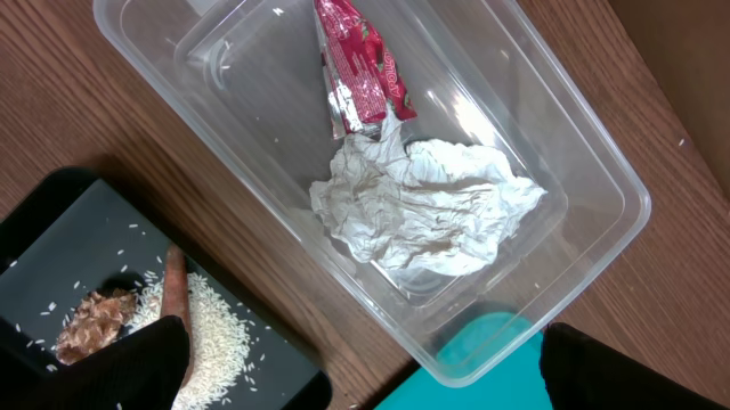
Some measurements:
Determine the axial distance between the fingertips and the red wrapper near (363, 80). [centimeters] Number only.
21.3
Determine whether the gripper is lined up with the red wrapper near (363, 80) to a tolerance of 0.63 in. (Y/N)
N
